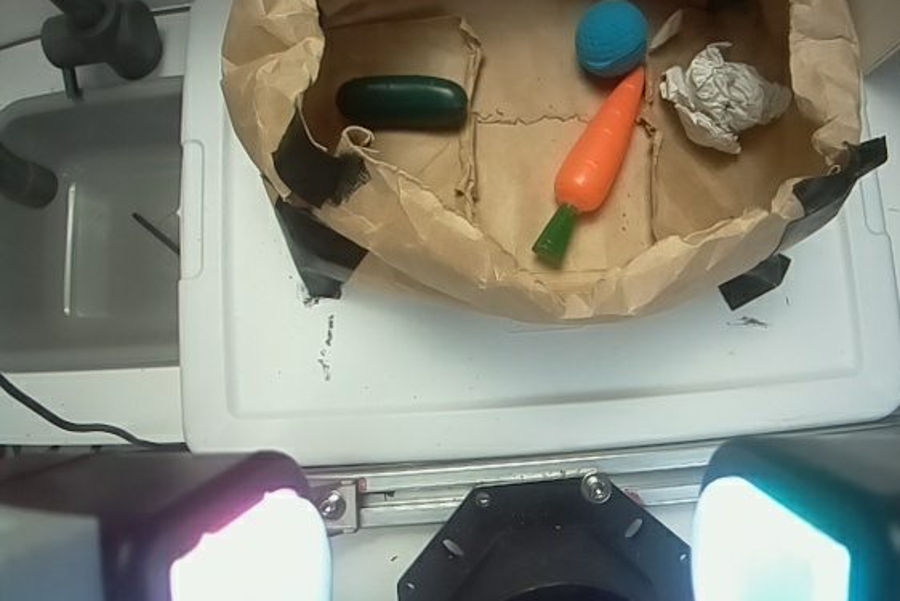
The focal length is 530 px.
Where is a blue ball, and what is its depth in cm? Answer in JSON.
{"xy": [612, 37], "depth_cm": 26.2}
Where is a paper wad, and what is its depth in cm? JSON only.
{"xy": [724, 95], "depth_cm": 25.4}
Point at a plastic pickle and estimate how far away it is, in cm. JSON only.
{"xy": [401, 101], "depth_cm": 27.8}
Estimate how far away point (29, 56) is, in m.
0.356
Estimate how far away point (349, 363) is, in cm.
28.9
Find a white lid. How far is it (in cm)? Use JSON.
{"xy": [529, 367], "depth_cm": 28.4}
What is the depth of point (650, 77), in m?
0.279
